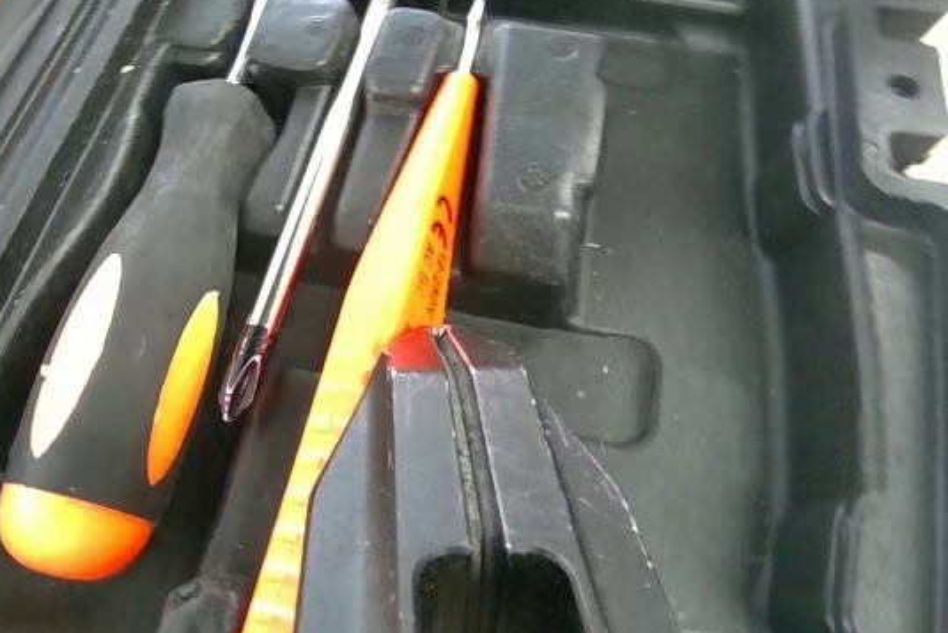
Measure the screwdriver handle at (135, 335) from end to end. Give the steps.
True size ~ 8.5 cm
Endpoints: (56, 575), (221, 80)
Apparent size = sqrt((221 - 56)**2 + (575 - 80)**2) = 522 px
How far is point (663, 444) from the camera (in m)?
0.112
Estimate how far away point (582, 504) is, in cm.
7.4
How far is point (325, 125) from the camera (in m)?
0.126
